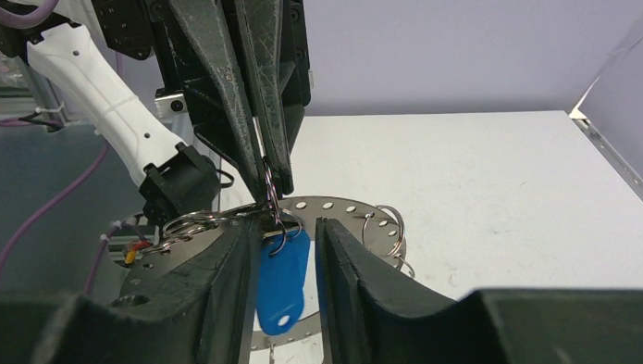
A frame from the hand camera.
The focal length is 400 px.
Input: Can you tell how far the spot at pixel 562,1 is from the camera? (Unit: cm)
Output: around 69.4 centimeters
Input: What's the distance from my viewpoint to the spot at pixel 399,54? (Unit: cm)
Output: around 72.4 centimeters
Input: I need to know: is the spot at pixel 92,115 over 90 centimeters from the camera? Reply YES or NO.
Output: NO
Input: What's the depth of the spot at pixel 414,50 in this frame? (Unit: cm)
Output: around 72.4 centimeters
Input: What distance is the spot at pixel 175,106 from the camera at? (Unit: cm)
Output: around 19.4 centimeters
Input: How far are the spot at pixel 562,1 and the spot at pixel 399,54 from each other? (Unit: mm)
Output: around 280 millimeters
